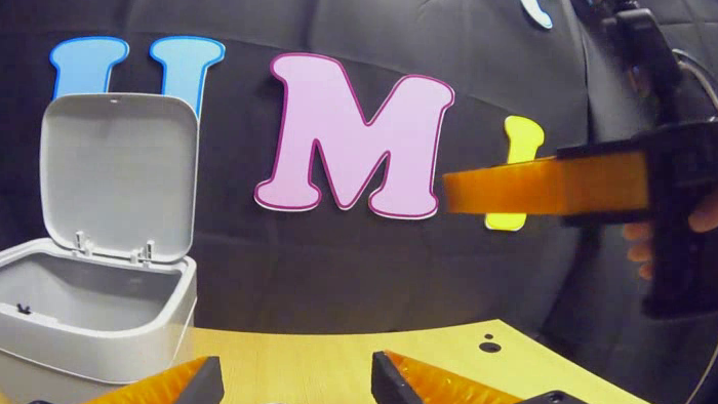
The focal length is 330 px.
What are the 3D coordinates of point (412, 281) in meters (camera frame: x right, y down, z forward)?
(0.125, 0.199, 0.710)

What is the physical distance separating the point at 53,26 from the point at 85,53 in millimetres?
119

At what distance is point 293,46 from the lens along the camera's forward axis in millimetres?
503

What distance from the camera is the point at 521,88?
2.265ft

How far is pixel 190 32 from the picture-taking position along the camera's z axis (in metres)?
0.436

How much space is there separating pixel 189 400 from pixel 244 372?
509 millimetres

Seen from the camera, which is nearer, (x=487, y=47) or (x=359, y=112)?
(x=359, y=112)

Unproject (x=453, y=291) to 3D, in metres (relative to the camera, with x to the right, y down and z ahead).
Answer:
(0.240, 0.246, 0.758)

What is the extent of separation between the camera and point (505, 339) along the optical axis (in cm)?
74.3

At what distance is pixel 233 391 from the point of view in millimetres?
438

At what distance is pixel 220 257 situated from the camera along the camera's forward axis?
0.561 m

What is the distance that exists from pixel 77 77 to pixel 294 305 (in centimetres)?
65.8

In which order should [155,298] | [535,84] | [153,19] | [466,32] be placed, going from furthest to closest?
[535,84] → [466,32] → [153,19] → [155,298]

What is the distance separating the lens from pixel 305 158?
55.2cm

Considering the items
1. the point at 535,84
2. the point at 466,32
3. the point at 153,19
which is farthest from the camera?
the point at 535,84

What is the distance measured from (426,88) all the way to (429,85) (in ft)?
0.037

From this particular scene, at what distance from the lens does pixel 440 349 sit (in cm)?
68.7

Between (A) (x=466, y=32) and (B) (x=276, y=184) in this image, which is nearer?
(B) (x=276, y=184)

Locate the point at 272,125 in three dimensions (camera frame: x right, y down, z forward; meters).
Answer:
(-0.143, -0.147, 0.526)

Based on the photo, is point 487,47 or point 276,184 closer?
point 276,184

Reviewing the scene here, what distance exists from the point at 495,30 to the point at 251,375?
0.984 meters

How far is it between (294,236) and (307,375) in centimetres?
30.6

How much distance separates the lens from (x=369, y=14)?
53.5 centimetres
